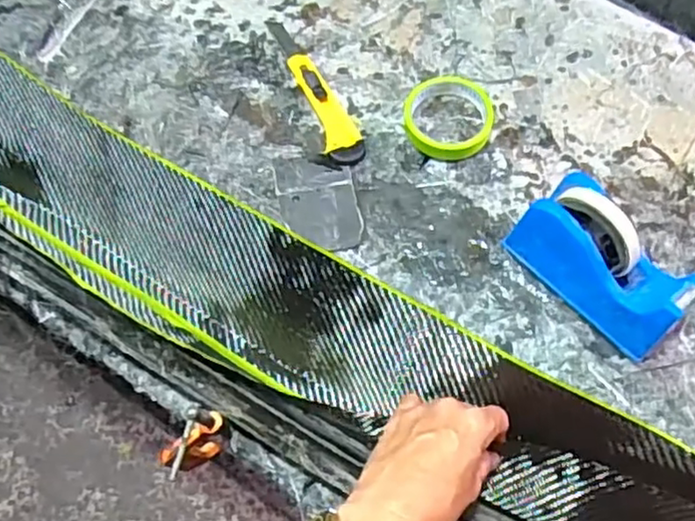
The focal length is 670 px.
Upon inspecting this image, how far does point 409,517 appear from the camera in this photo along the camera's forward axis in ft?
1.258

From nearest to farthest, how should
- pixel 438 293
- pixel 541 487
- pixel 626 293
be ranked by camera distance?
pixel 541 487 → pixel 626 293 → pixel 438 293

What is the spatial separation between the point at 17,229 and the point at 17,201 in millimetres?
56

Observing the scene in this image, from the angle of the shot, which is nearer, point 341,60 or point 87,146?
point 87,146

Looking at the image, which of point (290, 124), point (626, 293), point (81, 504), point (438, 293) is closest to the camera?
point (626, 293)

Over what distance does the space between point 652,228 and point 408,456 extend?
0.370m

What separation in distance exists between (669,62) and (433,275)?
36.1 cm

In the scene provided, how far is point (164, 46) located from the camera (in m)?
0.749

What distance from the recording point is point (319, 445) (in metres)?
0.510

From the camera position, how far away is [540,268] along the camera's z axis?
23.74 inches

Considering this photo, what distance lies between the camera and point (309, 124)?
703mm

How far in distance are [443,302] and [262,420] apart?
0.652ft

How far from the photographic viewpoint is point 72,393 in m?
1.358

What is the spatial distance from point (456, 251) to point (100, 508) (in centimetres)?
98.0

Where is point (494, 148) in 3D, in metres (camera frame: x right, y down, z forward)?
(0.151, -0.114, 0.679)

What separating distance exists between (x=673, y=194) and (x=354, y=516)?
467 millimetres

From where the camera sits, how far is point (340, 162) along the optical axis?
2.215 feet

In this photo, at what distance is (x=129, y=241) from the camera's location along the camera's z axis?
0.605 metres

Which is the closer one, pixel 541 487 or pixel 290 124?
pixel 541 487

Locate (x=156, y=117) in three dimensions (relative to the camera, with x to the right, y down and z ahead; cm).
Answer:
(-19.5, -14.7, 70.3)

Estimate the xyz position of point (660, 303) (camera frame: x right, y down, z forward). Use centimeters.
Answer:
(25.5, 3.5, 53.2)

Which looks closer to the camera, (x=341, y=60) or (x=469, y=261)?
(x=469, y=261)

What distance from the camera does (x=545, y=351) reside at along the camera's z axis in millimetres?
591
